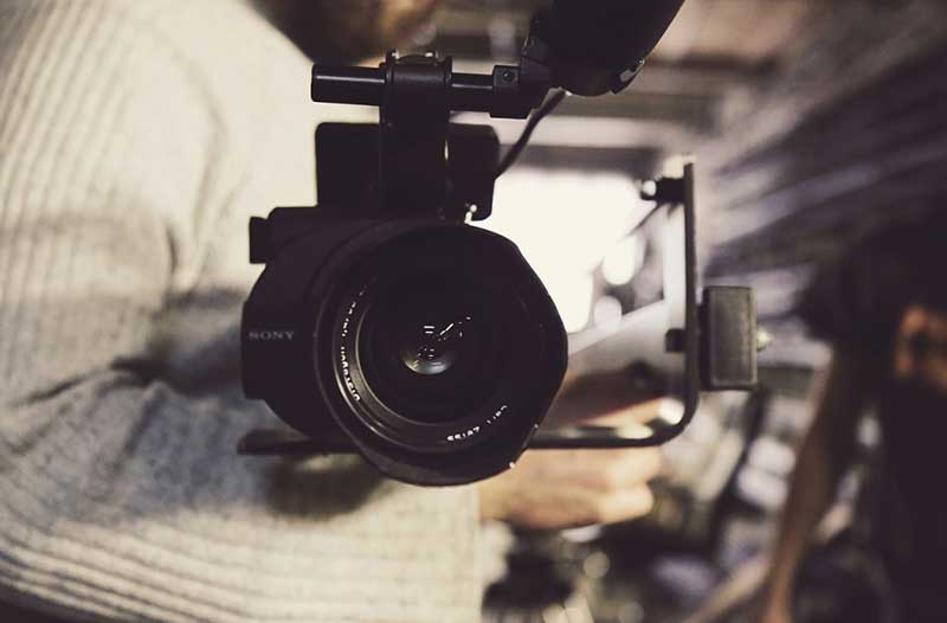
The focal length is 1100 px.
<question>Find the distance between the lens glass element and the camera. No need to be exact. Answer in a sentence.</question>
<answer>The depth is 42 centimetres.</answer>
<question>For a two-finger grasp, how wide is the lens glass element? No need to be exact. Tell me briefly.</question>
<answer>roughly 6 centimetres</answer>
